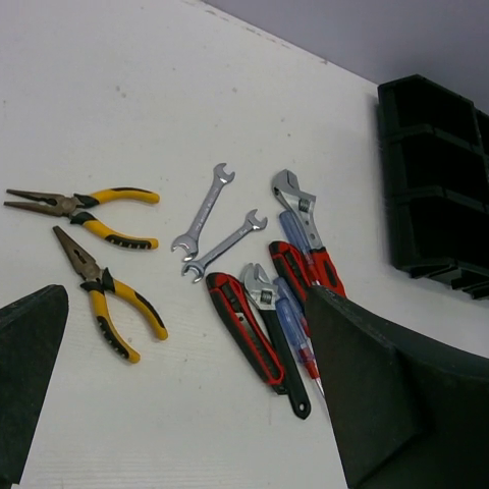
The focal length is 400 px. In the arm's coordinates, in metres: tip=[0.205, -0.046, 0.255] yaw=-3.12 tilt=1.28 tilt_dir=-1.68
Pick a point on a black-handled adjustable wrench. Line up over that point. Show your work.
Black-handled adjustable wrench: pixel (273, 326)
Where the gripper would land: (83, 361)
Gap right in the picture ≈ 0.217 m
Gap up in the picture ≈ 0.048 m
Picture right, in the arm's axes = (cos(yaw), sin(yaw)) = (cos(-3.12), sin(-3.12)) = (-1.000, -0.022)
Picture up, in the arm's axes = (-sin(yaw), cos(yaw)) = (0.022, -1.000)
Move = gap right × picture right + gap up × picture up = 0.217 × (-1.000, -0.022) + 0.048 × (0.022, -1.000) = (-0.216, -0.053) m
New position = tip + move = (0.205, -0.046) + (-0.216, -0.053) = (-0.011, -0.099) m
Distance to move = √((-0.216)² + (-0.053)²) = 0.222 m
Already lined up (within 0.02 m)? 0.222 ≥ 0.02, so no
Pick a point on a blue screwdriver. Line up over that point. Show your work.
Blue screwdriver: pixel (295, 331)
Where the gripper would land: (83, 361)
Gap right in the picture ≈ 0.244 m
Gap up in the picture ≈ 0.042 m
Picture right, in the arm's axes = (cos(yaw), sin(yaw)) = (cos(-3.12), sin(-3.12)) = (-1.000, -0.022)
Picture up, in the arm's axes = (-sin(yaw), cos(yaw)) = (0.022, -1.000)
Move = gap right × picture right + gap up × picture up = 0.244 × (-1.000, -0.022) + 0.042 × (0.022, -1.000) = (-0.243, -0.047) m
New position = tip + move = (0.205, -0.046) + (-0.243, -0.047) = (-0.038, -0.093) m
Distance to move = √((-0.243)² + (-0.047)²) = 0.248 m
Already lined up (within 0.02 m)? 0.248 ≥ 0.02, so no
